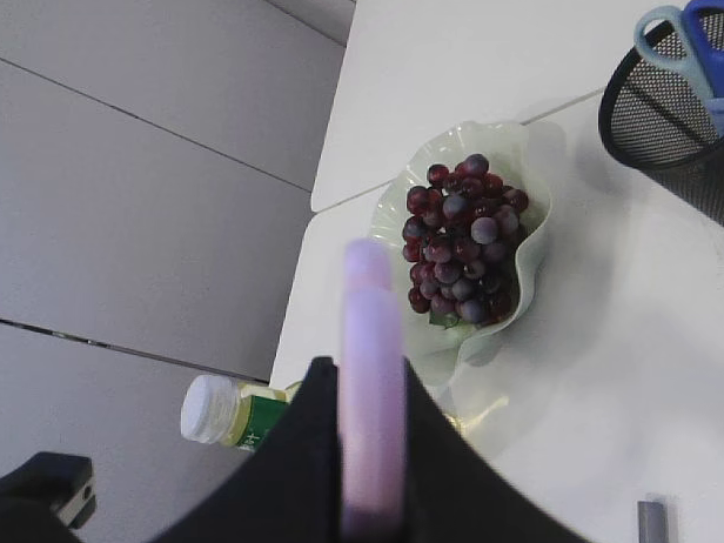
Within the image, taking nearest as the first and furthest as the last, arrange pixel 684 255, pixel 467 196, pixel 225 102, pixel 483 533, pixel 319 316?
pixel 483 533, pixel 684 255, pixel 467 196, pixel 319 316, pixel 225 102

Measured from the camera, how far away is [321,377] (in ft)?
0.348

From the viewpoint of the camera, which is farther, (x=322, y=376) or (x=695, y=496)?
(x=695, y=496)

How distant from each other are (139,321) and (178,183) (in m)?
0.266

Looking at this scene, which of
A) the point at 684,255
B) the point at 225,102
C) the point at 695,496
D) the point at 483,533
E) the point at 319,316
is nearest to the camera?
the point at 483,533

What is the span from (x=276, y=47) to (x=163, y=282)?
590 mm

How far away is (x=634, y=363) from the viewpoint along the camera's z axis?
0.350 m

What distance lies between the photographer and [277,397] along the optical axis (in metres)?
0.386

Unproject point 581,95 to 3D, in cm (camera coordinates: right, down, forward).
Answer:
(17.3, -13.9, 45.3)

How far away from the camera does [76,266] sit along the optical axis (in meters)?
0.976

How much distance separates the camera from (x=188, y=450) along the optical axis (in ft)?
3.357

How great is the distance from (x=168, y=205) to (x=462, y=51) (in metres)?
0.662

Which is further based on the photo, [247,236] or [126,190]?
[247,236]

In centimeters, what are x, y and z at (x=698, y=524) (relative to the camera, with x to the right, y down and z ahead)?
(16.9, 12.7, 29.7)

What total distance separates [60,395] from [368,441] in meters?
0.995

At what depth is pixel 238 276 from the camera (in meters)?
1.127

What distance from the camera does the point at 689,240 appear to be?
342 millimetres

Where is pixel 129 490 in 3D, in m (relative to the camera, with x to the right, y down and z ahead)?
(-0.380, 0.358, 0.965)

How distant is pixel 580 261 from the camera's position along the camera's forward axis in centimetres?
40.5

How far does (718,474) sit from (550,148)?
26.1cm

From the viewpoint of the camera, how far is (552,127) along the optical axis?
0.467m

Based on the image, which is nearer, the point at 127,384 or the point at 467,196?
the point at 467,196

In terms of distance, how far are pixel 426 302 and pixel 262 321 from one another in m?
0.690
